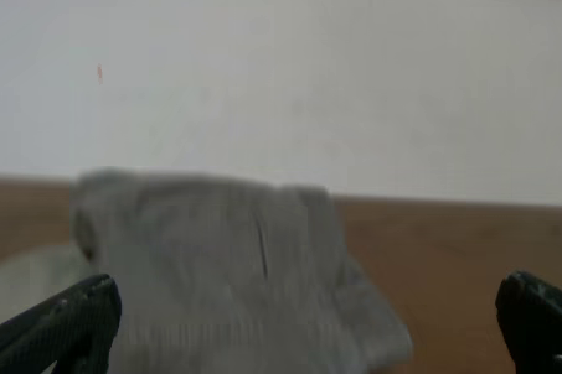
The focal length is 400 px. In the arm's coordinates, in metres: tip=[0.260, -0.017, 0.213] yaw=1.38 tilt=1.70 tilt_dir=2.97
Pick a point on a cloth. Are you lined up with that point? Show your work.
Cloth: at (251, 297)
Going straight down, the gripper lands: below the picture
Gap right in the picture ≈ -0.022 m
Gap up in the picture ≈ 0.162 m
Picture right, in the arm's axes = (cos(yaw), sin(yaw)) = (cos(1.38), sin(1.38)) = (0.190, 0.982)
Picture up, in the arm's axes = (-sin(yaw), cos(yaw)) = (-0.982, 0.190)
Move = gap right · picture right + gap up · picture up = -0.022 · (0.190, 0.982) + 0.162 · (-0.982, 0.190) = (-0.163, 0.009) m
New position = tip + move = (0.260, -0.017) + (-0.163, 0.009) = (0.097, -0.008) m
Distance to move = √((-0.163)² + 0.009²) = 0.163 m
Lined up (within 0.02 m)? 0.163 ≥ 0.02, so no
